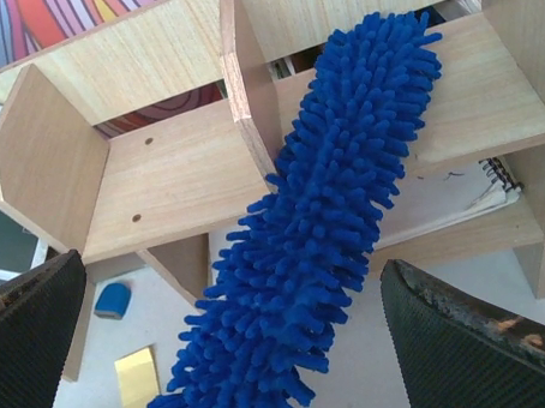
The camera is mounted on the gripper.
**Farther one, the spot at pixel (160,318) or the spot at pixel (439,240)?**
The spot at pixel (160,318)

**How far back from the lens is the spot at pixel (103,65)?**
About 40.6 centimetres

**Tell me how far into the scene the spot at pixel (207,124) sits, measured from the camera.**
About 44.2 centimetres

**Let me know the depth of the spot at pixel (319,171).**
About 31.2 centimetres

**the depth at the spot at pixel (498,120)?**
About 33.4 centimetres

